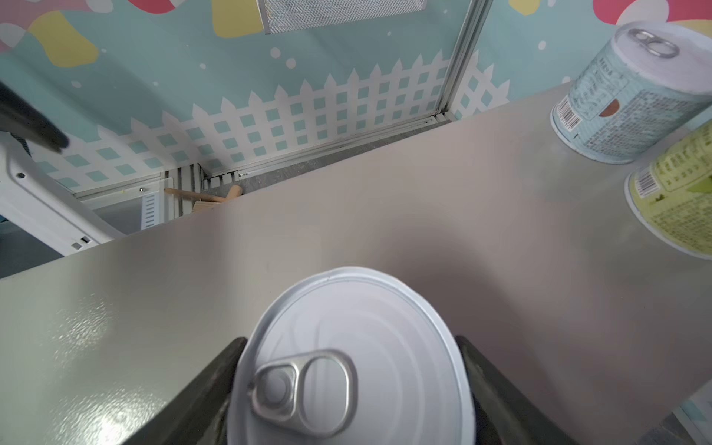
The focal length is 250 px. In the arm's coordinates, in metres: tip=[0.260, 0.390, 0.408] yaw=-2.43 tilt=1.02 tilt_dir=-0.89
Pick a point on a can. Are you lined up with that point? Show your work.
Can: at (641, 88)
Where the gripper would land if lowered straight down: (347, 354)
Offset right in the image ≈ 0.192 m
Offset up in the image ≈ 0.140 m
Image right, in the arm's axes = (cos(yaw), sin(yaw)) = (cos(-2.43), sin(-2.43)) = (-0.757, -0.653)
Image up, in the arm's axes = (-sin(yaw), cos(yaw)) = (0.653, -0.757)
Move = offset right × image right + offset up × image up = 0.192 × (-0.757, -0.653) + 0.140 × (0.653, -0.757) = (-0.054, -0.231) m
New position = tip + move = (0.260, 0.390) + (-0.054, -0.231) = (0.206, 0.159) m
Length of the move = √((-0.054)² + (-0.231)²) = 0.237 m
Lined up (within 0.02 m)? 0.237 ≥ 0.02, so no
